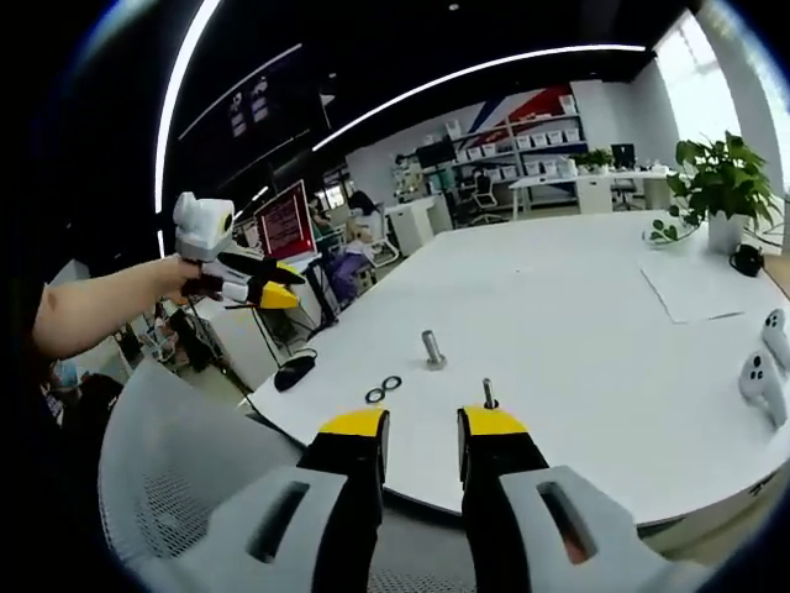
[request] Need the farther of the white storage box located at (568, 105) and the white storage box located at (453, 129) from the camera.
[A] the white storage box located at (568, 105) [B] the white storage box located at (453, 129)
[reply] [B]
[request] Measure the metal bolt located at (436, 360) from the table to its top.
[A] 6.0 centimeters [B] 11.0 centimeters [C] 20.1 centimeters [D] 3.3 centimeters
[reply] [A]
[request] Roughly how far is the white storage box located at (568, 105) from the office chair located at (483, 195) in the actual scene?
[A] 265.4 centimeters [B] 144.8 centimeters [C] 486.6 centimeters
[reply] [A]
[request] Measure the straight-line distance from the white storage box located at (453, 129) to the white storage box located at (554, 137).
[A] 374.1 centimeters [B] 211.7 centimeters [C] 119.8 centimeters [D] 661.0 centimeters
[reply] [B]
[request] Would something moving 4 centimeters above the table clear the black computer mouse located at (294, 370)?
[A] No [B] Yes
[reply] [B]
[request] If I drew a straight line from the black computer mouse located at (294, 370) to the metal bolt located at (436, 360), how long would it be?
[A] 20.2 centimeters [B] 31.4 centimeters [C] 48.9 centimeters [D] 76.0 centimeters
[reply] [B]
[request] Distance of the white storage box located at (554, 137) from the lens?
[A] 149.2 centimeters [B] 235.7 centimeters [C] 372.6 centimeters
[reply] [C]
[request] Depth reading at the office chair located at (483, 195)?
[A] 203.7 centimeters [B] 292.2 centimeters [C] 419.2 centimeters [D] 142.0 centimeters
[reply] [C]
